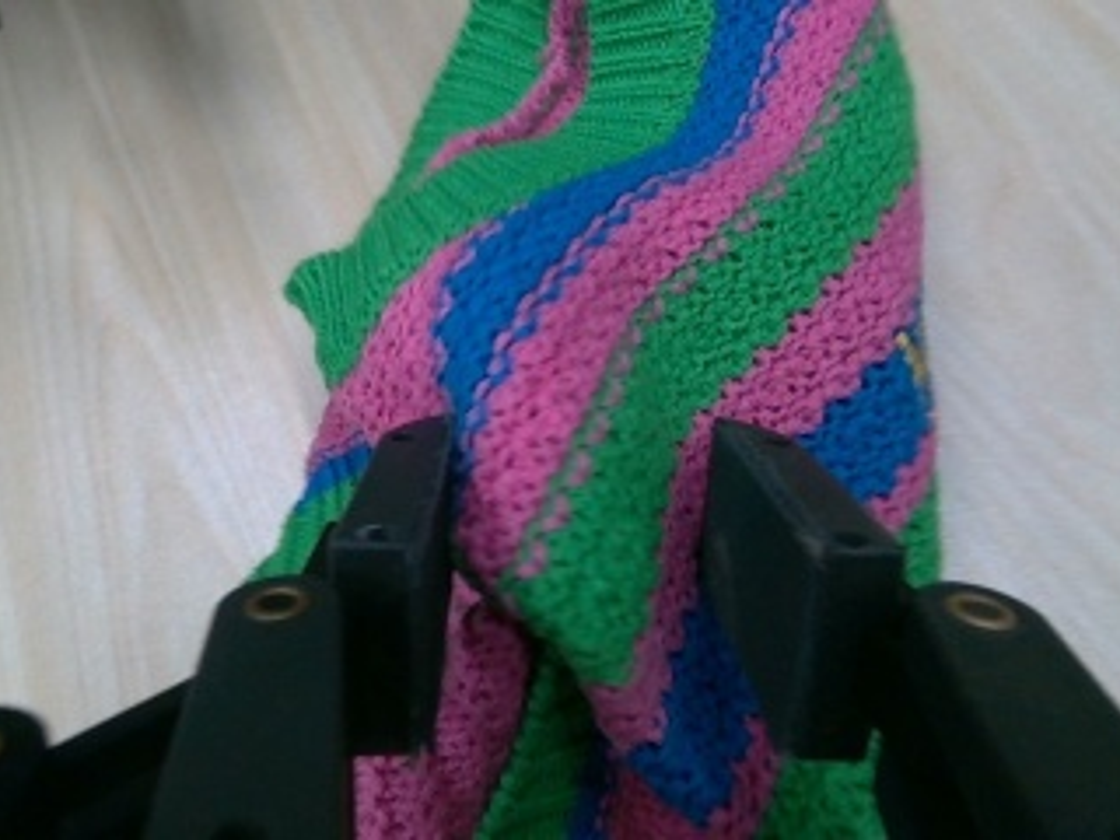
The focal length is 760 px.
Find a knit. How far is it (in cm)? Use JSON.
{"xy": [624, 271], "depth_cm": 10.8}
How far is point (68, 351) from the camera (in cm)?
17.5
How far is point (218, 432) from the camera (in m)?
0.162
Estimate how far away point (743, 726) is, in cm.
9.5
